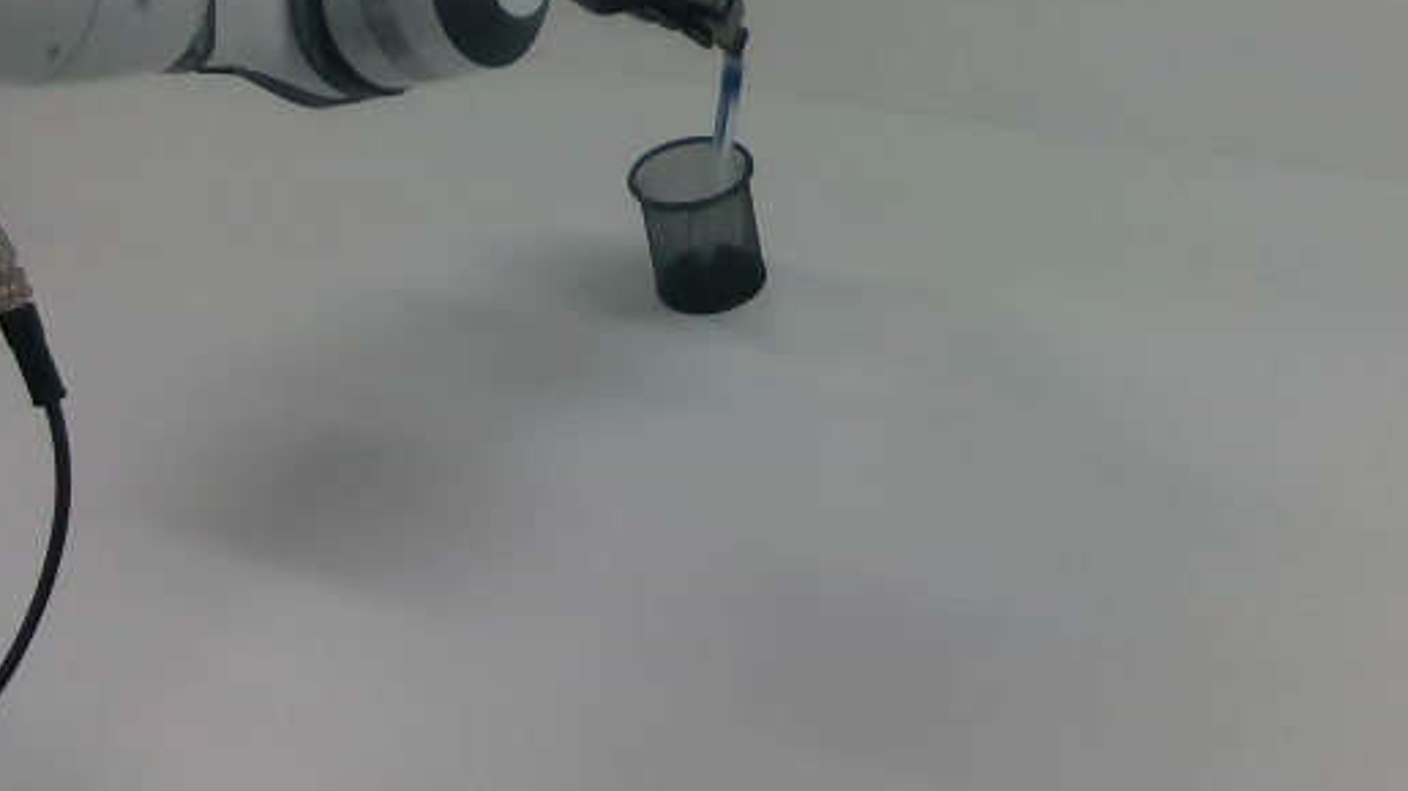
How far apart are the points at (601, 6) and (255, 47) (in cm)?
23.0
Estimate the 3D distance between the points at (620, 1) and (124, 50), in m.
0.394
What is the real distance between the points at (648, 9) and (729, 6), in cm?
5.3
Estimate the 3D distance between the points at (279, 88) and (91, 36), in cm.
26.3
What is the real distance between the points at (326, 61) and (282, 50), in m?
0.025
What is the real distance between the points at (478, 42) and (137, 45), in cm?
21.6
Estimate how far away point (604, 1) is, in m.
1.032
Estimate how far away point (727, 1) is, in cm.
105.6
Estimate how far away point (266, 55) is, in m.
0.901
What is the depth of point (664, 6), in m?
1.078
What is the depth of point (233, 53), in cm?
87.6
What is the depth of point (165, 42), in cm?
70.3
